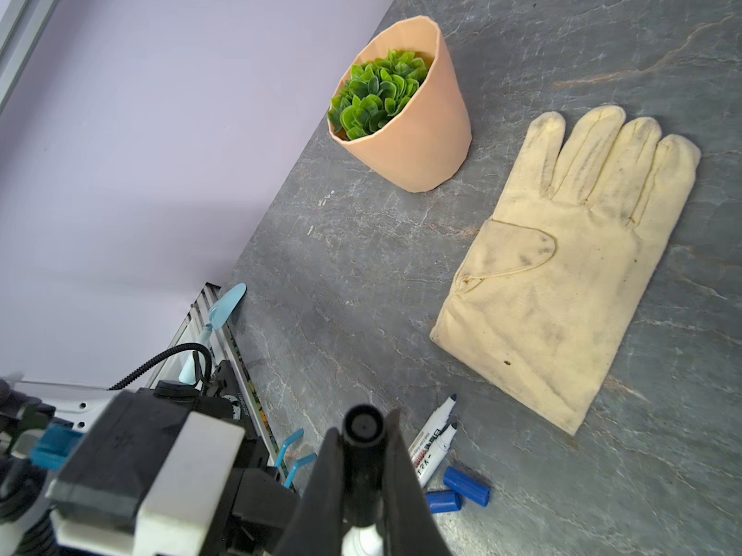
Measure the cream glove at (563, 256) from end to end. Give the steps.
Actual size ≈ 23.2 cm
Edge pixels: (499, 387), (631, 121)
Size in pixels = √((631 − 499)² + (387 − 121)²) = 297 px
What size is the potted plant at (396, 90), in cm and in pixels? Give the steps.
Actual size ≈ 15.8 cm
Edge pixels: (355, 60), (469, 143)
Size in pixels = √((469 − 355)² + (143 − 60)²) = 141 px
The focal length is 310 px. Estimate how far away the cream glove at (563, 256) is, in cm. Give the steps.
Depth = focal length × actual size ÷ size in pixels = 310 × 23.2 ÷ 297 = 24.2 cm
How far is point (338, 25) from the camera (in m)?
0.596
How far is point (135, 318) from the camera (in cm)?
64.6
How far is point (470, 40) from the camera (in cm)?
42.8
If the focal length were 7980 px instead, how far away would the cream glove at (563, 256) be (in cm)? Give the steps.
Depth = focal length × actual size ÷ size in pixels = 7980 × 23.2 ÷ 297 = 623.4 cm
